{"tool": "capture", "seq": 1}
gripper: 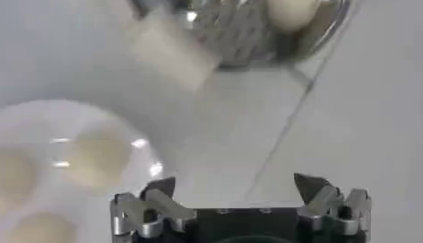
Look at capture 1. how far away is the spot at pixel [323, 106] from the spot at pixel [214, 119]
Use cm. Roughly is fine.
27 cm.
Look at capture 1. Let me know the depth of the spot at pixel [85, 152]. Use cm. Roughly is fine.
44 cm.
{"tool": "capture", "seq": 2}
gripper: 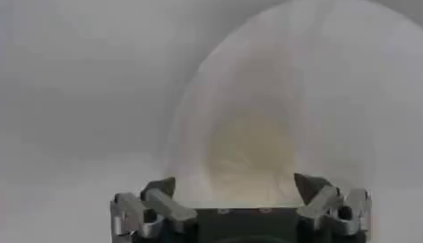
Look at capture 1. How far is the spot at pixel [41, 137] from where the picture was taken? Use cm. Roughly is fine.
40 cm.
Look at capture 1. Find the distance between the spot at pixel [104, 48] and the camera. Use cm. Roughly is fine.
44 cm.
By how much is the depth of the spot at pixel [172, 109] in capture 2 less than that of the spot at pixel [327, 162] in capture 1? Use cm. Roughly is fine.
41 cm.
